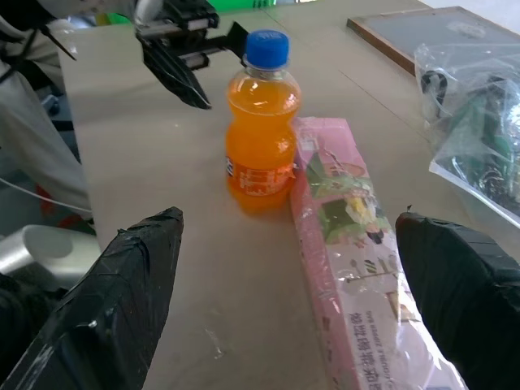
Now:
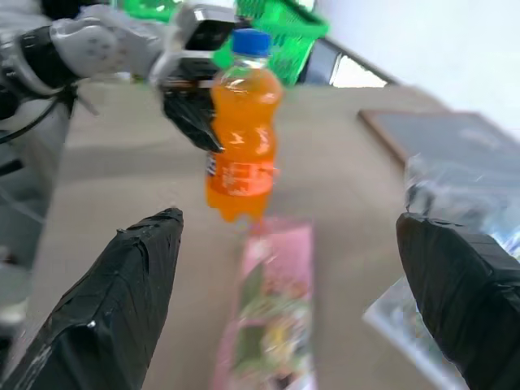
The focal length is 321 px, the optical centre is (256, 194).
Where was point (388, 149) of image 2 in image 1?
[385, 50]
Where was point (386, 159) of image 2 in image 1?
[385, 60]
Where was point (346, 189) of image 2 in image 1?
[358, 90]
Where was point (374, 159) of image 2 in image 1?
[374, 61]
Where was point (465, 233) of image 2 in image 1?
on the gripper
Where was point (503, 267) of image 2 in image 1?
on the gripper
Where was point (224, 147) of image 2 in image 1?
moved
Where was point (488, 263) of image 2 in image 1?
on the gripper
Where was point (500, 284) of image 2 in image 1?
on the gripper
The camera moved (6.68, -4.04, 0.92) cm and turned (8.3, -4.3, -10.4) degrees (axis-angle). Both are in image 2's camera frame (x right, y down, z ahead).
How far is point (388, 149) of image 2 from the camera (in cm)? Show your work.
In image 1: (385, 50)
Lens distortion: small
With the camera's turn undone = (385, 50) rotated by (-8.3, 4.3, 10.4) degrees = (427, 125)
Disparity in x = 427 - 388 = 39 px
Pixels from centre = 427 - 256 = 171 px
Depth = (focal length * move right - pixels from centre * move ahead) / disparity = (321 * 6.68 - 171 * 0.92) / 39 = (2144.28 - 157.32) / 39 = 1986.96 / 39 = 50.9 cm
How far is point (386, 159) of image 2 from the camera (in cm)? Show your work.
In image 1: (385, 60)
Lens distortion: small
With the camera's turn undone = (385, 60) rotated by (-8.3, 4.3, 10.4) degrees = (426, 135)
Disparity in x = 426 - 386 = 40 px
Pixels from centre = 426 - 256 = 170 px
Depth = (focal length * move right - pixels from centre * move ahead) / disparity = (321 * 6.68 - 170 * 0.92) / 40 = (2144.28 - 156.4) / 40 = 1987.88 / 40 = 49.7 cm
